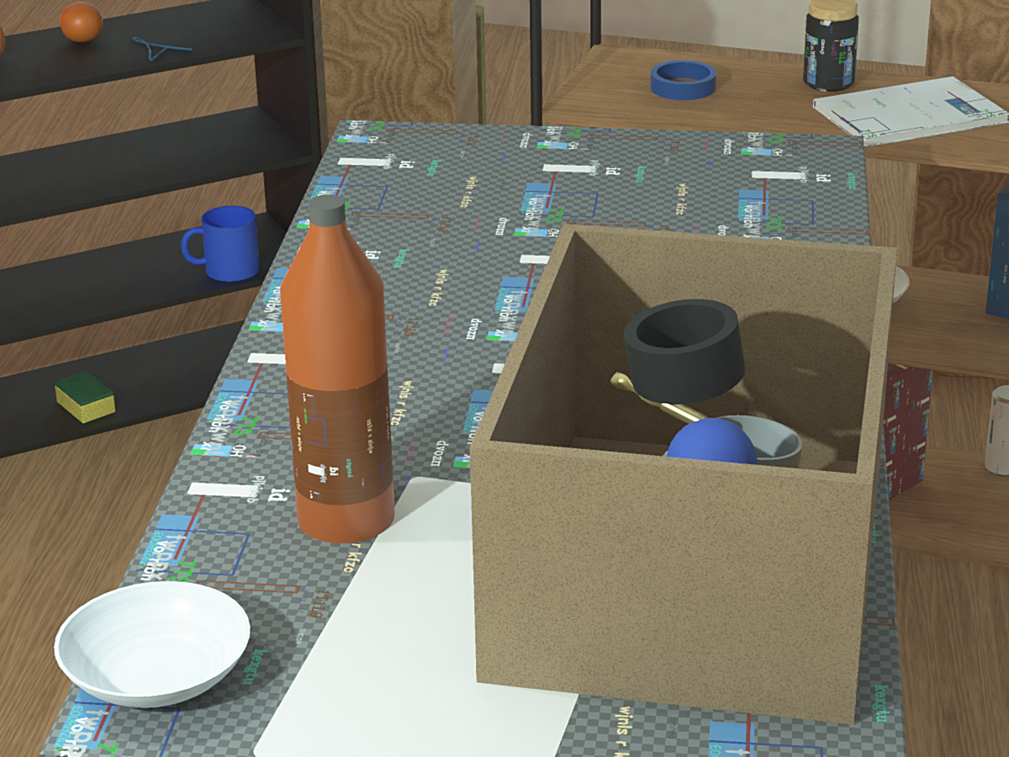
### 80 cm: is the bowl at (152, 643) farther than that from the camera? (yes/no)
Yes

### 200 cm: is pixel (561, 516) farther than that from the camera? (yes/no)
No

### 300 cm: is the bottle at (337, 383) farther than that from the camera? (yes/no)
No

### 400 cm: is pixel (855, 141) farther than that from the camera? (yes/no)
No

